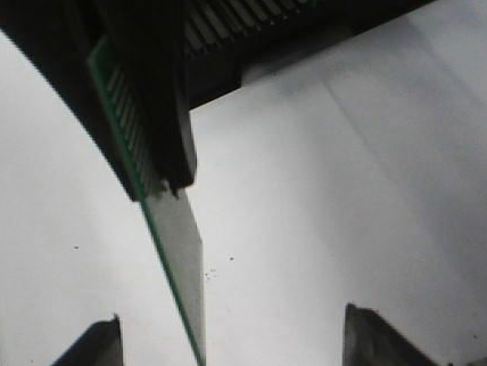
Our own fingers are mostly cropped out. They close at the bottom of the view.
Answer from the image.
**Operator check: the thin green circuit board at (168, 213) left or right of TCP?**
left

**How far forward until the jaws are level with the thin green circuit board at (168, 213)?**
0.034 meters

